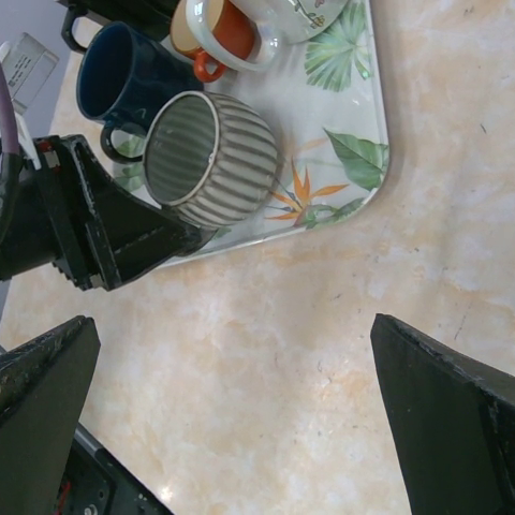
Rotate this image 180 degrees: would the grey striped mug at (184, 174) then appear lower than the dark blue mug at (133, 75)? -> no
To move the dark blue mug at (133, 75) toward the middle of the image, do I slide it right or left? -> right
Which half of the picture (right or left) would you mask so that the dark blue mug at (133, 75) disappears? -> left
